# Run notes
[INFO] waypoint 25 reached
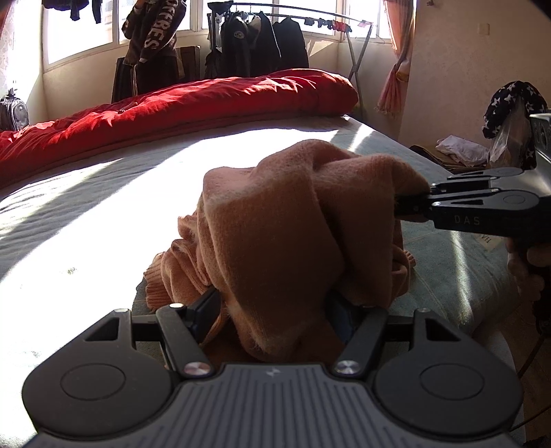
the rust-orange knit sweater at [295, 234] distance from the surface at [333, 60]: 3.1 m
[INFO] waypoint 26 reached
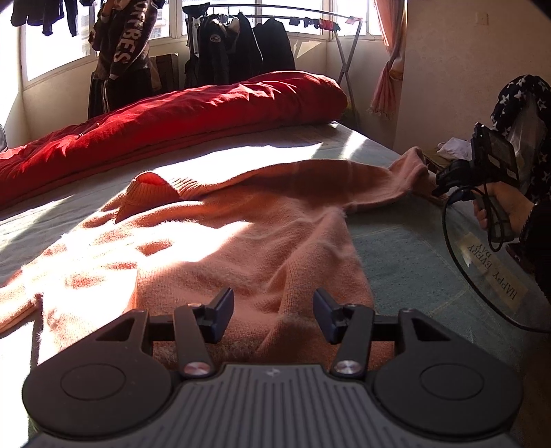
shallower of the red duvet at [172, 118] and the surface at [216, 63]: the red duvet at [172, 118]
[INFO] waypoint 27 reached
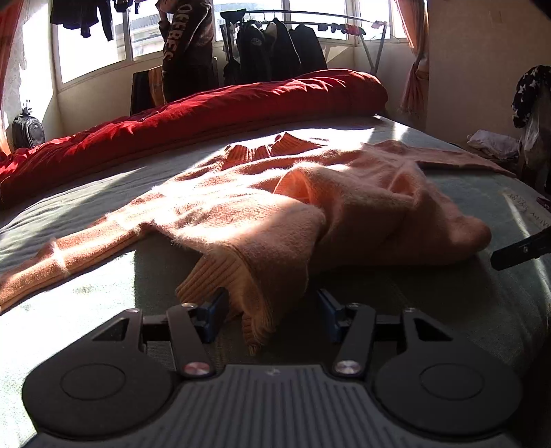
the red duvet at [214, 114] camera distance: 0.7 m
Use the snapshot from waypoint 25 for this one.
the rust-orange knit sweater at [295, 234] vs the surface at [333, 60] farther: the surface at [333, 60]
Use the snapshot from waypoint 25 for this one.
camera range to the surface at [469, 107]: 1.1 m
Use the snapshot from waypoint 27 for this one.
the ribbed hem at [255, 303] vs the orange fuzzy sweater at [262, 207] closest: the ribbed hem
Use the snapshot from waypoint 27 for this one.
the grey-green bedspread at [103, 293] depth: 0.2 m
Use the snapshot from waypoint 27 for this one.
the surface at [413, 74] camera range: 1.6 m
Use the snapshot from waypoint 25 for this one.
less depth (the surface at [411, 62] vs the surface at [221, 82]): the surface at [221, 82]
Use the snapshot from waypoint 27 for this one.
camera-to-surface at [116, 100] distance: 1.8 m
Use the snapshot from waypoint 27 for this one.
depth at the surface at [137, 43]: 1.7 m
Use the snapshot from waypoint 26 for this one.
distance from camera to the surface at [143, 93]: 1.0 m
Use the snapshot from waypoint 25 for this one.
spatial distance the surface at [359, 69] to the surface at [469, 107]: 1.4 m
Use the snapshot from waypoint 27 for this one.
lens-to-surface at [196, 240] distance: 0.2 m
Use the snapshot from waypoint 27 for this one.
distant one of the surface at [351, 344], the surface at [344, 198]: the surface at [344, 198]
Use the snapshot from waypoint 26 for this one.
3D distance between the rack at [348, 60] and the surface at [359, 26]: 0.4 m
